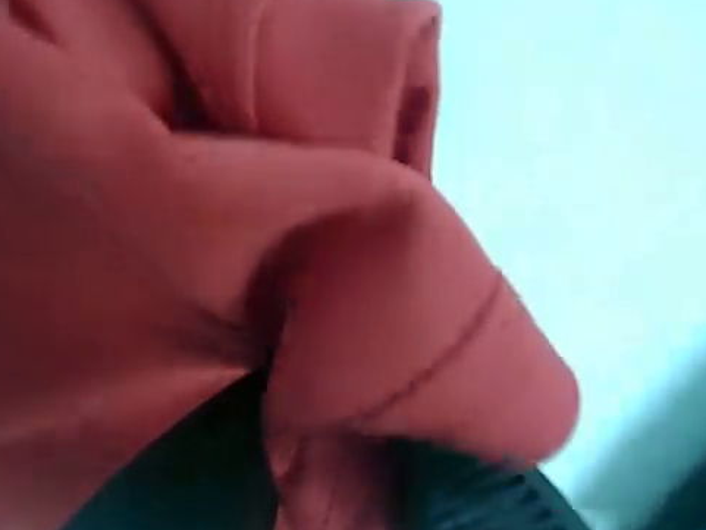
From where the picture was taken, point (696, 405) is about 14.7cm away.
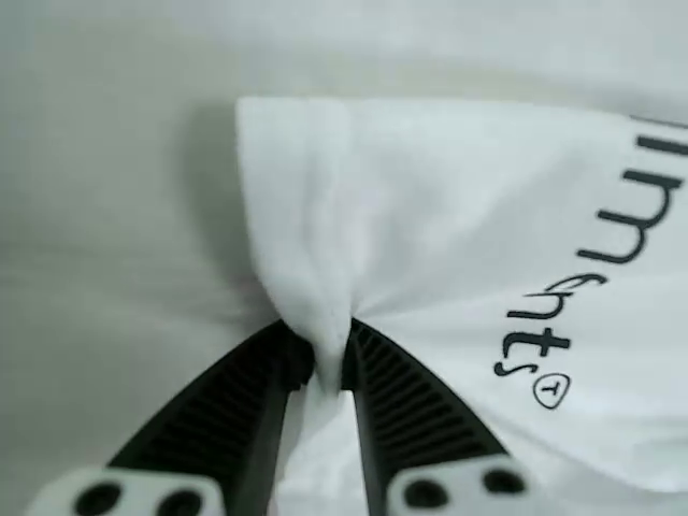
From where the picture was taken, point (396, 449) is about 9.5cm away.
